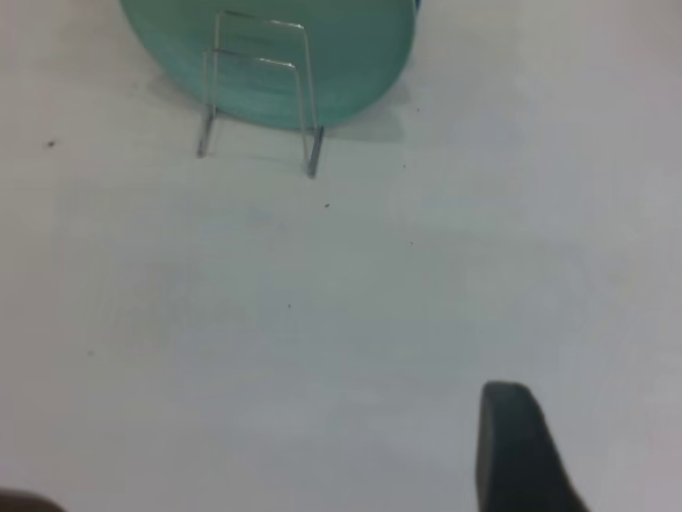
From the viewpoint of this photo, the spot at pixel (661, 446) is 438 millimetres away.
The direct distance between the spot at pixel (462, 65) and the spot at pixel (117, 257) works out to 324 millimetres.
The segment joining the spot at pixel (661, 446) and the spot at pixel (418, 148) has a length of 268 millimetres.
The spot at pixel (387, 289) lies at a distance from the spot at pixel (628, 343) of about 163 millimetres.
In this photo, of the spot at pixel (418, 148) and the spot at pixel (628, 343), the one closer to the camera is the spot at pixel (628, 343).
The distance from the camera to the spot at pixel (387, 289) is 482 millimetres.
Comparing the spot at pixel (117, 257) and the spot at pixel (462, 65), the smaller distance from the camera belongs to the spot at pixel (117, 257).
